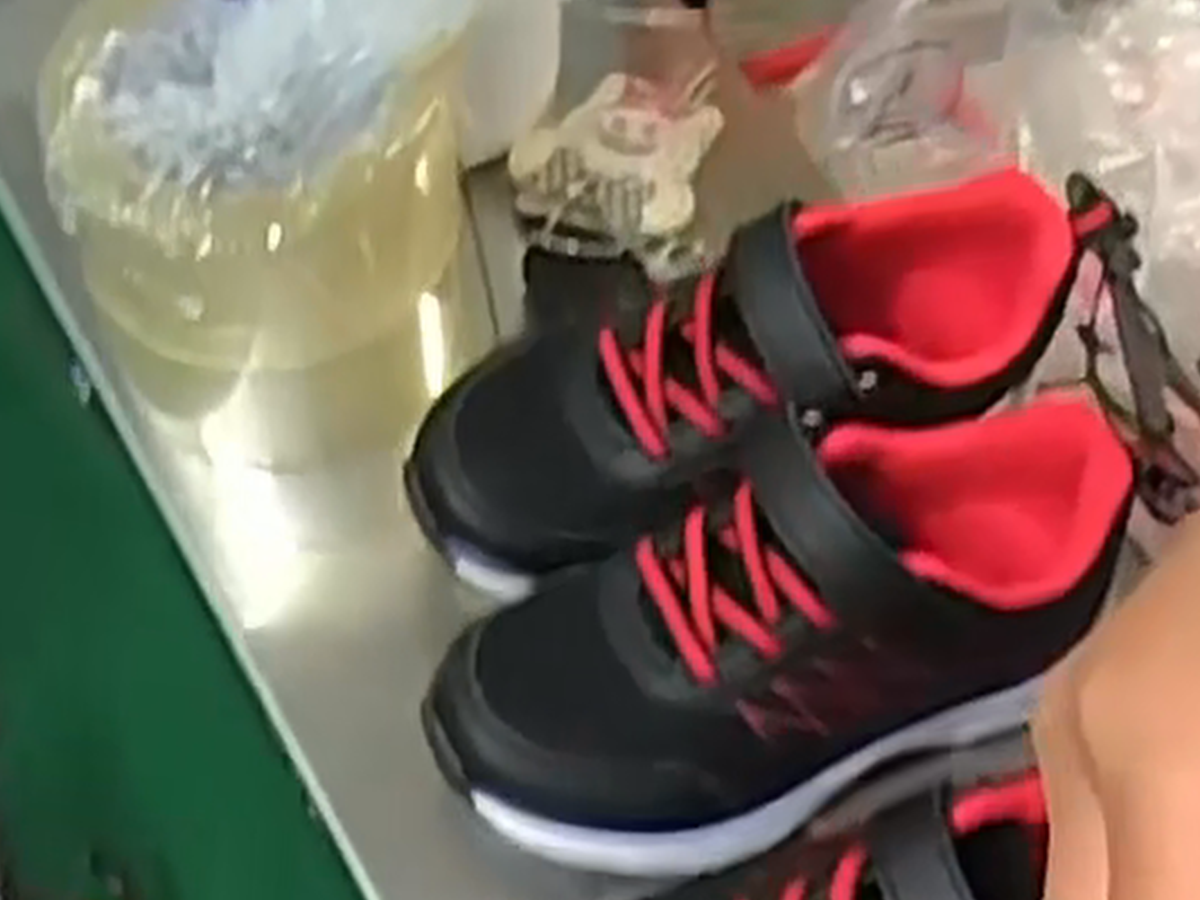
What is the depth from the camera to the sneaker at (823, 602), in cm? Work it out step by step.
Edge pixels: (452, 790), (1133, 450)
Actual size across the line of sight ≈ 19.1 cm
Size in pixels = √((1133 - 452)² + (790 - 450)²) = 761 px
Focal length ≈ 1740 px
Distance = focal length × actual size / size in pixels = 1740 × 19.1 / 761 = 43.7 cm
